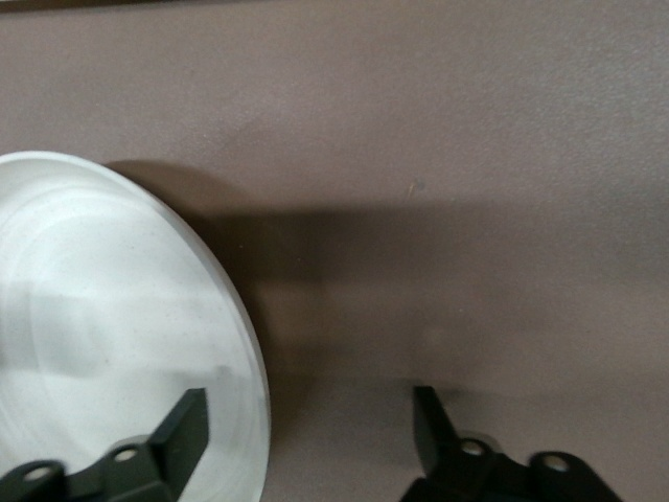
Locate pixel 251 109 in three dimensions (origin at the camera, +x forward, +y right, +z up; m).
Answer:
(0.150, -0.032, 0.053)

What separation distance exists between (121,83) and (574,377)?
0.204 m

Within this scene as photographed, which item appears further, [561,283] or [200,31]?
[200,31]

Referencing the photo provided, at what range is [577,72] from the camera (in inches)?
4.57

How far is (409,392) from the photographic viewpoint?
15.3cm

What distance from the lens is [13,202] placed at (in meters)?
0.177

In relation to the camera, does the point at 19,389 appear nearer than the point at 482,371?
No

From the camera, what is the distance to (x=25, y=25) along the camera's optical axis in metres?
0.176

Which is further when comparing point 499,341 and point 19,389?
point 19,389

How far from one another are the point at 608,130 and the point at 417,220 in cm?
6.1

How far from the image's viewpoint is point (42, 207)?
0.586 feet

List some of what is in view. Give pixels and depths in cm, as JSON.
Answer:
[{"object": "plate", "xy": [94, 313], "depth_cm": 19.3}]

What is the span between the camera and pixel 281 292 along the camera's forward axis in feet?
0.529

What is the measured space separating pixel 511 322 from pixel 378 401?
0.192 feet

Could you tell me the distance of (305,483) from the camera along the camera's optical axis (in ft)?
0.571

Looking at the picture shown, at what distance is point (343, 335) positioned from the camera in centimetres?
15.6

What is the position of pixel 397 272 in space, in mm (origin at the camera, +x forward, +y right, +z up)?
(145, 22, -7)

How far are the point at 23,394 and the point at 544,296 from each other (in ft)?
0.850
